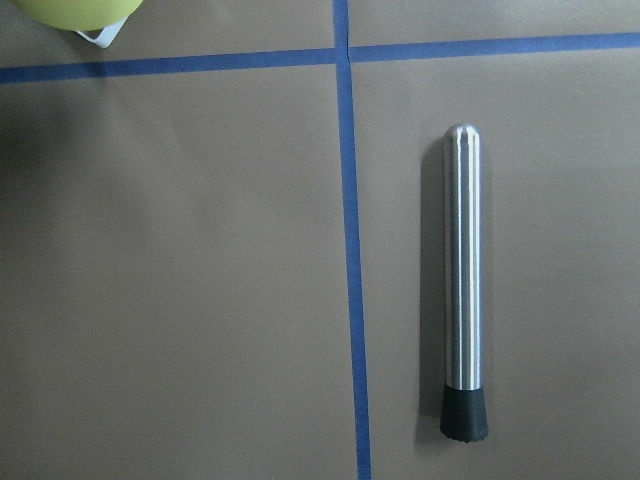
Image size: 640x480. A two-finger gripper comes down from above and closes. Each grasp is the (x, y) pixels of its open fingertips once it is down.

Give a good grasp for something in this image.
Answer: [[427, 282], [493, 281]]

